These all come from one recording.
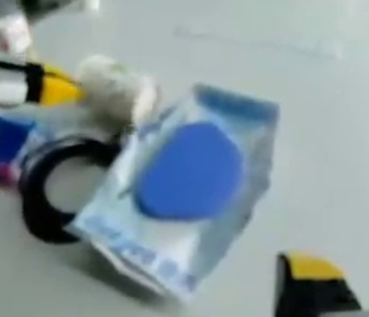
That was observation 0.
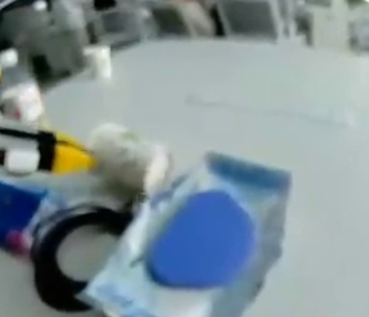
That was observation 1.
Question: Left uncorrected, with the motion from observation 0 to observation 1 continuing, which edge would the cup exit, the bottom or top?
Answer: bottom

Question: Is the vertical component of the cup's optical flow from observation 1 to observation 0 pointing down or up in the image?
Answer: up

